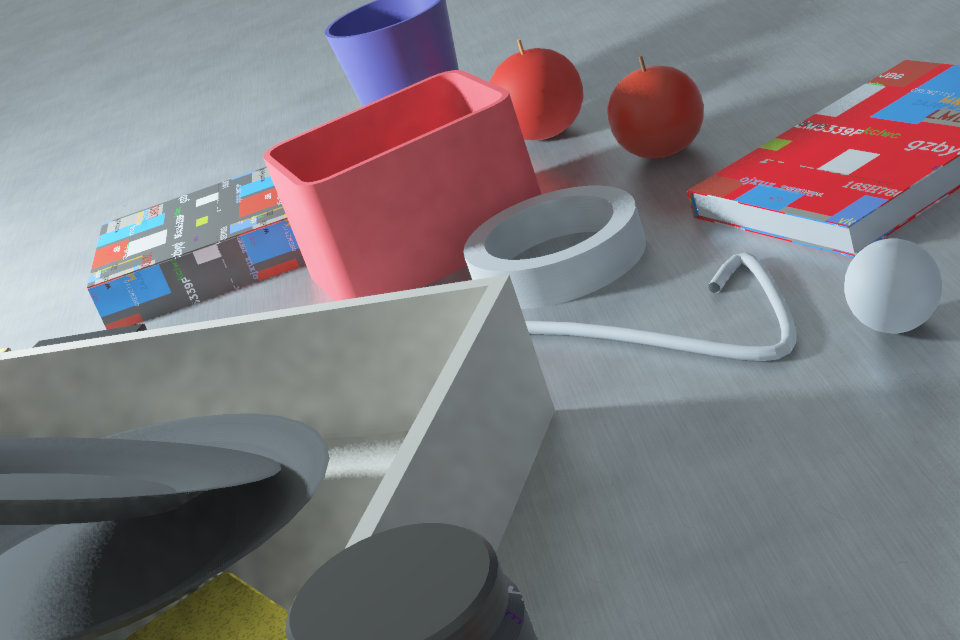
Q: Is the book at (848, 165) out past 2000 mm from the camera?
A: no
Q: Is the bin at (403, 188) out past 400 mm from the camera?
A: yes
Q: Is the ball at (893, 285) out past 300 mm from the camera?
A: yes
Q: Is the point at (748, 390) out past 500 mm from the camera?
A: yes
